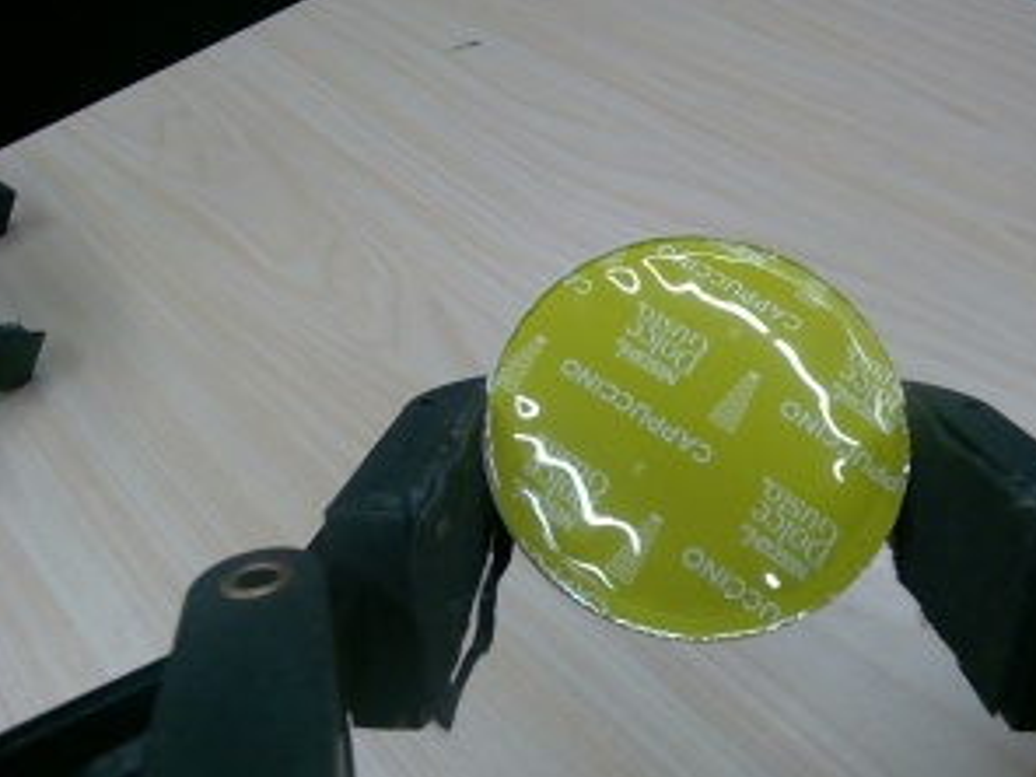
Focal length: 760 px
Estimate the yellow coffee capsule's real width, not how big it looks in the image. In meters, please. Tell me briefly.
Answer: 0.049 m
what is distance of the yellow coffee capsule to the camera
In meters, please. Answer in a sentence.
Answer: It's roughly 0.088 m from the lens.
